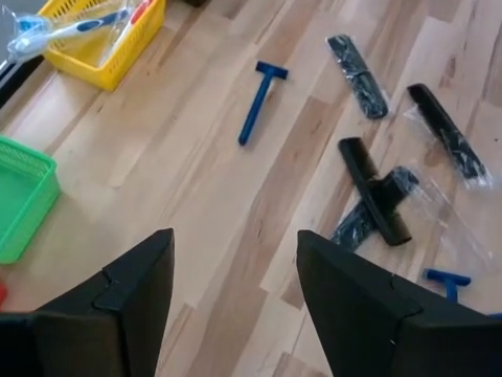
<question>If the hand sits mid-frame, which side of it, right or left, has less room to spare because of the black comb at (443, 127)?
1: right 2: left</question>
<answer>1</answer>
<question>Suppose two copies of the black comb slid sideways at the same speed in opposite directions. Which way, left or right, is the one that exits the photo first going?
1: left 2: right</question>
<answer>2</answer>
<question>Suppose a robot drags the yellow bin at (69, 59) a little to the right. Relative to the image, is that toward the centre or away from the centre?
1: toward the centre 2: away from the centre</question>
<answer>1</answer>
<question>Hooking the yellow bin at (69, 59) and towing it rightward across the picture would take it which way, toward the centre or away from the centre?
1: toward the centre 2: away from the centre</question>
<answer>1</answer>
